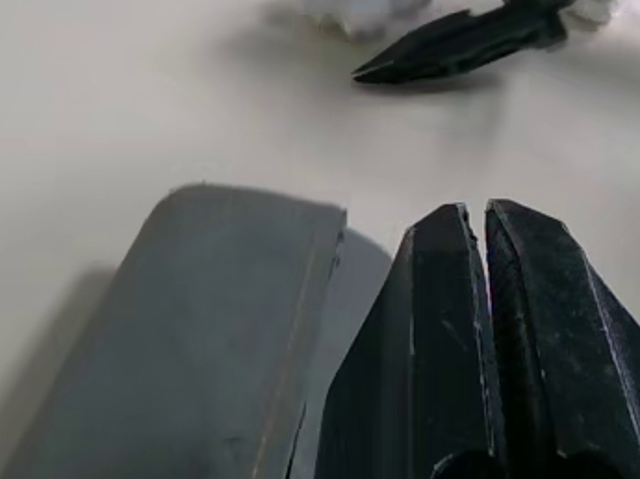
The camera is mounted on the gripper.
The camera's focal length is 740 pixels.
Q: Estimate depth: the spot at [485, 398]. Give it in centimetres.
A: 6.2 cm.
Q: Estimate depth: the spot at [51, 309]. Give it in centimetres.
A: 20.8 cm.
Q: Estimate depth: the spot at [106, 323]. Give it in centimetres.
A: 15.7 cm.
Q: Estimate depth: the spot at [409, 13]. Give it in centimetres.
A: 32.5 cm.
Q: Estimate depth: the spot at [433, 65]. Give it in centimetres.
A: 28.3 cm.
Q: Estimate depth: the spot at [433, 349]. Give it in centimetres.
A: 6.6 cm.
